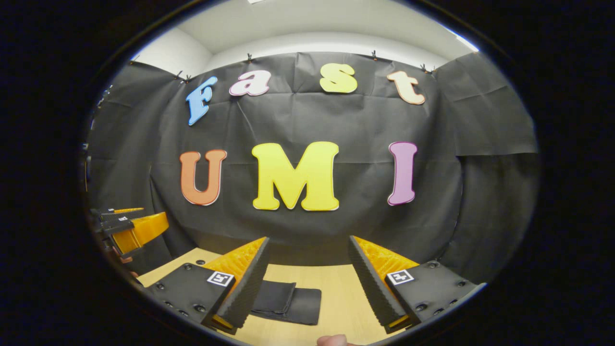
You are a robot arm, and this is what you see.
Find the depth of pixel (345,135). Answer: 22.3 in
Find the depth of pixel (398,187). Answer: 21.8 in
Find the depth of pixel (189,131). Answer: 23.0 in
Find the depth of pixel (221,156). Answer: 22.5 in
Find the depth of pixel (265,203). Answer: 22.1 in
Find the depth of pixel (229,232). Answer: 22.5 in
